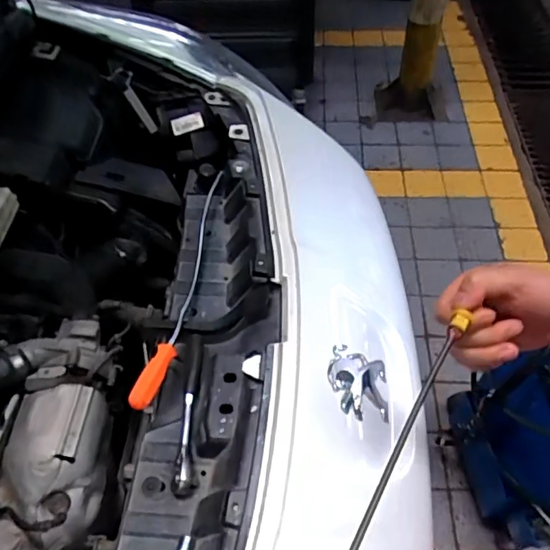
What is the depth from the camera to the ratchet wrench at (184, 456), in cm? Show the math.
Edges: (200, 338), (181, 497)
True size parallel to the image plane ≈ 19.7 cm
Size in the image = sqrt((200 - 181)^2 + (497 - 338)^2) = 160 px
Focal length ≈ 530 px
Distance from the camera = focal length * true size / size in the image = 530 * 19.7 / 160 = 65.3 cm
